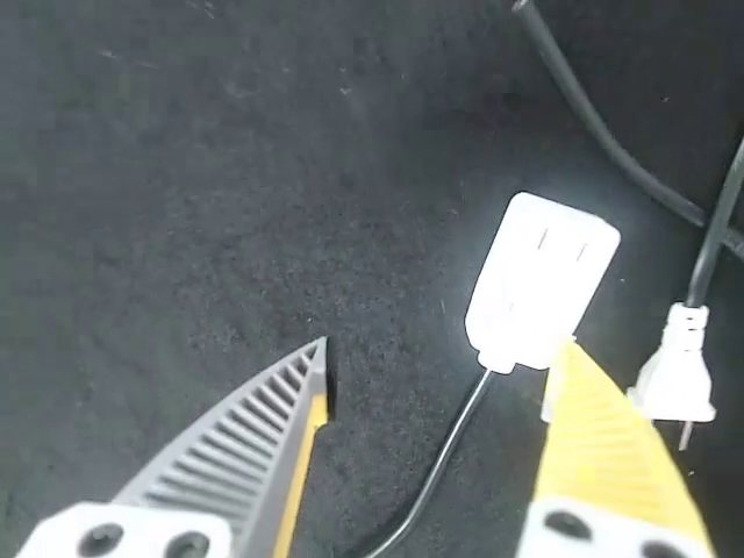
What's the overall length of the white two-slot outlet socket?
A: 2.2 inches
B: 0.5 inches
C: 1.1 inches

A

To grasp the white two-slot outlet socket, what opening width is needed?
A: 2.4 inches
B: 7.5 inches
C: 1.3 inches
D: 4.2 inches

C

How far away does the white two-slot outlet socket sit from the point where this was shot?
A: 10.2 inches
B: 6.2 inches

B

